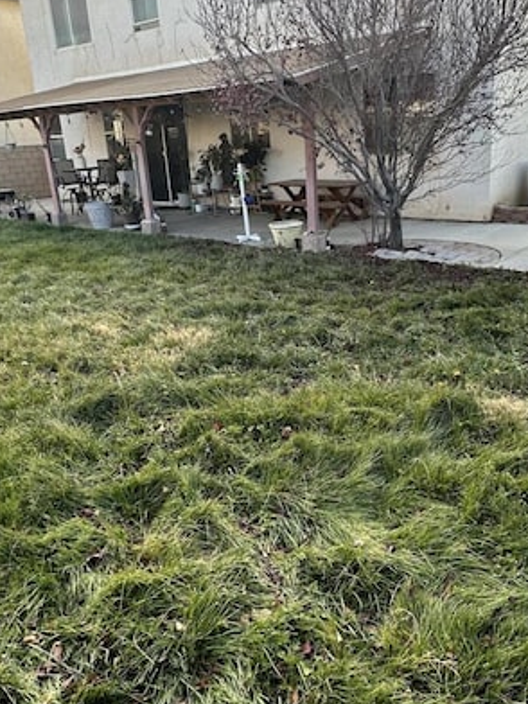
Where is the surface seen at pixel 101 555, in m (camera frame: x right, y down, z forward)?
(-0.66, 0.84, 2.69)

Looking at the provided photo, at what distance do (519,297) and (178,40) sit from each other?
10.4 meters

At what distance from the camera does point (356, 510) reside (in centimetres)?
285

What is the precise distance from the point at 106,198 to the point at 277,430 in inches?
462

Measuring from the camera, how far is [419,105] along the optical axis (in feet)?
23.0

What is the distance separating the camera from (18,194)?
1811cm

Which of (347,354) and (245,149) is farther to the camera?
(245,149)

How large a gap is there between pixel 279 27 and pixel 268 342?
6756 mm

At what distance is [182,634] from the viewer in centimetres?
224

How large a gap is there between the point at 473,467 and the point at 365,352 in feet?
5.82

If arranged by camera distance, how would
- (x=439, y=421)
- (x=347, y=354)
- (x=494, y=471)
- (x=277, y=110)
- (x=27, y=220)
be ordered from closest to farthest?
1. (x=494, y=471)
2. (x=439, y=421)
3. (x=347, y=354)
4. (x=277, y=110)
5. (x=27, y=220)

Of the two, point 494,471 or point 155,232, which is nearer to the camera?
point 494,471

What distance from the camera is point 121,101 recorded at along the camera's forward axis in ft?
32.4

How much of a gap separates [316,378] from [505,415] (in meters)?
1.30

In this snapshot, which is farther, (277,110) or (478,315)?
(277,110)

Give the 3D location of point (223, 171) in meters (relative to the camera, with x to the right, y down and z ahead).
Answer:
(-0.79, -3.82, 13.21)

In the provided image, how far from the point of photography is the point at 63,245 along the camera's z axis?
10088 millimetres

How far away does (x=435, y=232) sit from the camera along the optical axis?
9.52 meters

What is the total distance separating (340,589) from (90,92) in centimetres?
1266

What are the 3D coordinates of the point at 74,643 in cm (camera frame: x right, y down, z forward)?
(-64, 101, 227)

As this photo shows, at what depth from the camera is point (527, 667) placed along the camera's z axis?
6.54 feet

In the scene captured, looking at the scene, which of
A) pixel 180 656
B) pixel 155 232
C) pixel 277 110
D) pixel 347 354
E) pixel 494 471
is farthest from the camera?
pixel 155 232

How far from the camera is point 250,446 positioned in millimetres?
3463
